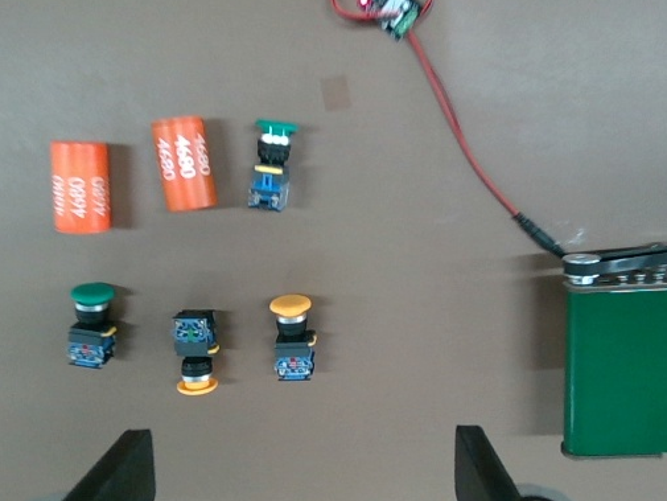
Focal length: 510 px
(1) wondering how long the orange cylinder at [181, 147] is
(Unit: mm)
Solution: 79 millimetres
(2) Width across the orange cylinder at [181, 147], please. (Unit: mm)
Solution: 43 millimetres
